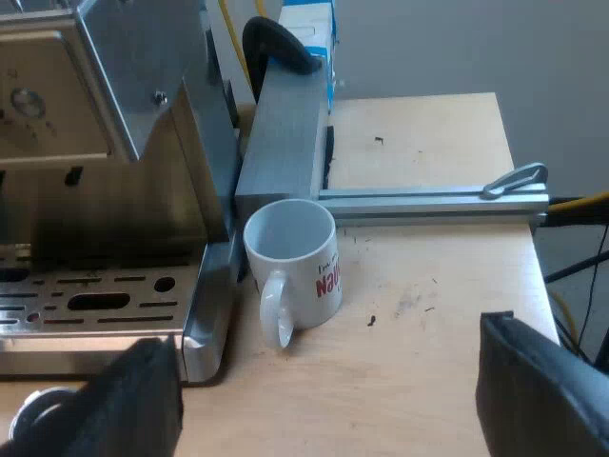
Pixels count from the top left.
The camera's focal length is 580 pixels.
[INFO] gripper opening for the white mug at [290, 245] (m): 0.07
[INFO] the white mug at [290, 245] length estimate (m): 0.12
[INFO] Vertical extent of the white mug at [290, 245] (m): 0.10
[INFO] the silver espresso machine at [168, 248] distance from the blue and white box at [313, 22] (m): 0.48
